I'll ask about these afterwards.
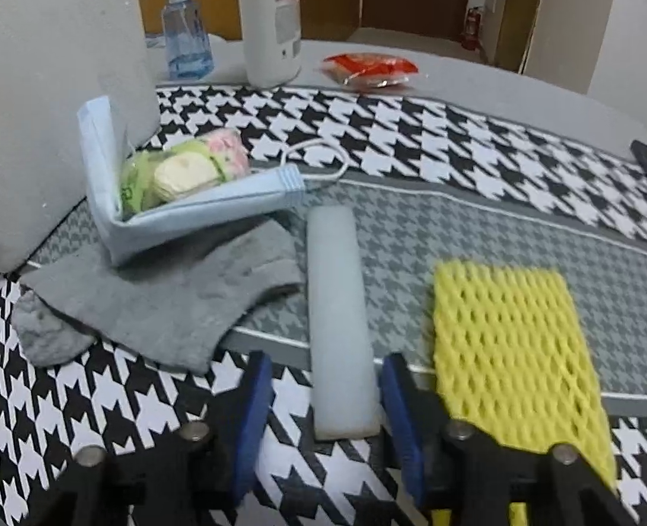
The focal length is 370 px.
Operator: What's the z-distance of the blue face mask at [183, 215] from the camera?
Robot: 132 millimeters
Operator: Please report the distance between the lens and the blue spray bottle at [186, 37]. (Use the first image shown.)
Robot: 300 millimeters
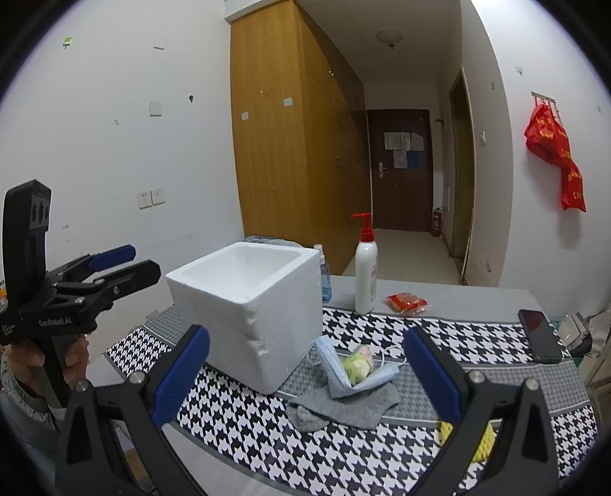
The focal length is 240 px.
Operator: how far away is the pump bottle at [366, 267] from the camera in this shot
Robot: 423 millimeters
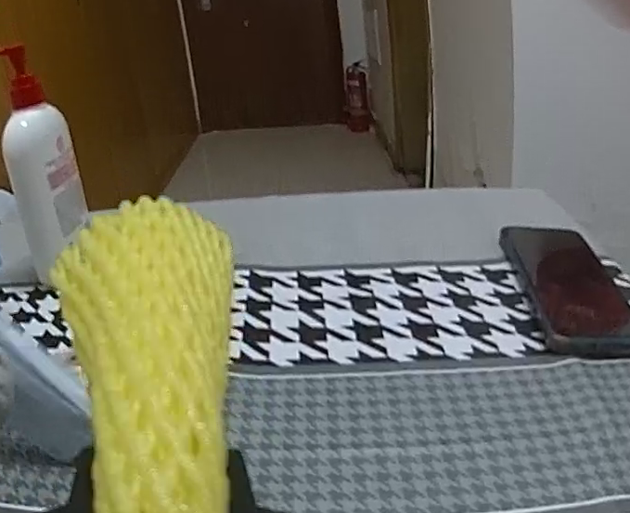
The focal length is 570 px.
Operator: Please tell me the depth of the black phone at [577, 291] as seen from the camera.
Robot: 375 millimeters
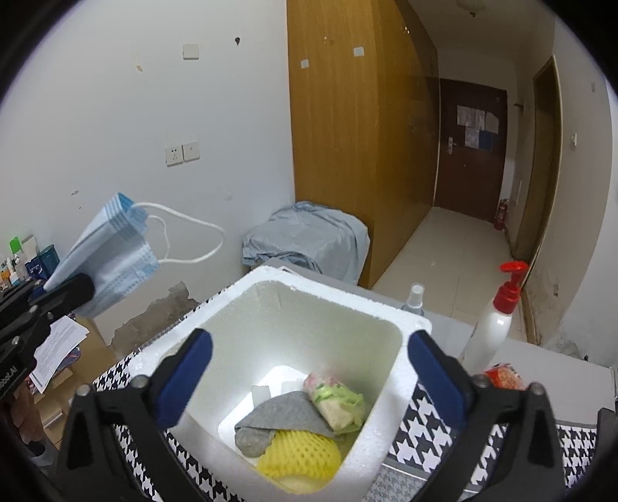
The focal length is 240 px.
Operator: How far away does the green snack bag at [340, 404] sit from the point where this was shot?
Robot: 191 millimeters
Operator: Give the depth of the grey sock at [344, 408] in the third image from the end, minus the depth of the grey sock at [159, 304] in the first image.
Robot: 110 millimeters
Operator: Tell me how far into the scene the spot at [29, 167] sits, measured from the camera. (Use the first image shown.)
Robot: 151 millimeters
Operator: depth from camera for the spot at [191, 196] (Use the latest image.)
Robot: 1000 millimeters
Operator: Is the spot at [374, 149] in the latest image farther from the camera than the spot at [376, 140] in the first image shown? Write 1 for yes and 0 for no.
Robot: 1
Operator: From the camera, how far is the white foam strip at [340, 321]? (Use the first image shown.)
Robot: 136 millimeters
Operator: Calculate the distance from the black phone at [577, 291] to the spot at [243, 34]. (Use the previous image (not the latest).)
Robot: 3701 millimeters
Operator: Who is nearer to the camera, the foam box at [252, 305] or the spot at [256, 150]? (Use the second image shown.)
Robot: the foam box at [252, 305]
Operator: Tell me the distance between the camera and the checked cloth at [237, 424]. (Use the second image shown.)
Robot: 242 millimeters
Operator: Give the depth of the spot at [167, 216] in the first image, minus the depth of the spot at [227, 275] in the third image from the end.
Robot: -283 millimeters
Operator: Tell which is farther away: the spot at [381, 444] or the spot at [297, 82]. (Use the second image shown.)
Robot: the spot at [297, 82]
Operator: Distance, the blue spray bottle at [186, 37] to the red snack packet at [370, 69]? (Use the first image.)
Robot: 194 millimeters
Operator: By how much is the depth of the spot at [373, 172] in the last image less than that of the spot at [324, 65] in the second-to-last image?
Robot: 2602 millimeters
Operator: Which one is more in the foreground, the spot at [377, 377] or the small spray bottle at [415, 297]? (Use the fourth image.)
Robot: the spot at [377, 377]
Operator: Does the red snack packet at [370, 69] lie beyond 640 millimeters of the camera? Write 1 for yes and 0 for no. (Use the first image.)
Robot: 0
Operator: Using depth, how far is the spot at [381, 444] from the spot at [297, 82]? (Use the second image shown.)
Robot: 1729 millimeters
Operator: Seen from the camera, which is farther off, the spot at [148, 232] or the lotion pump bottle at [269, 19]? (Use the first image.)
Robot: the lotion pump bottle at [269, 19]
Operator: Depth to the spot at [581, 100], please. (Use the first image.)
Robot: 329 millimeters
